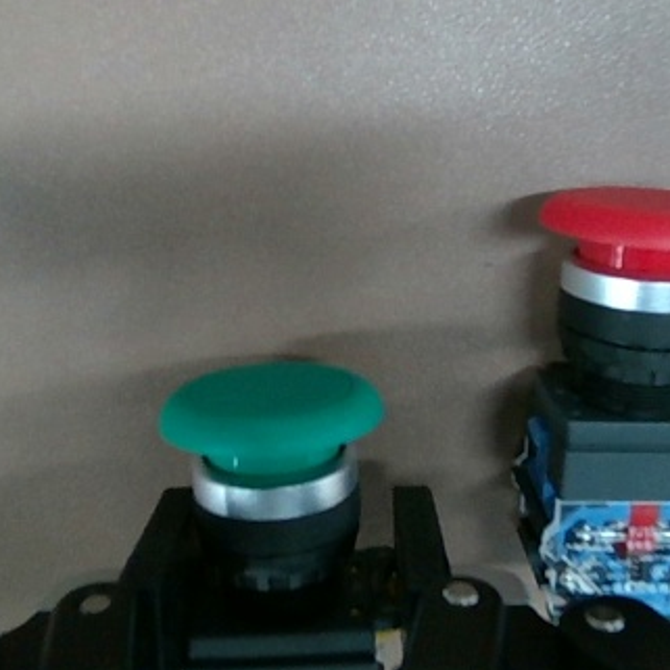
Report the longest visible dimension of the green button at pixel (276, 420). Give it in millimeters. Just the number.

37

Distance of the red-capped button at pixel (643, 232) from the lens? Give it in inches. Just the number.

5.3

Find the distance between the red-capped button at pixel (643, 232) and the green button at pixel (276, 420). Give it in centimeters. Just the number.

6.9

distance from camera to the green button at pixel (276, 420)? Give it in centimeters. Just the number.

13.2

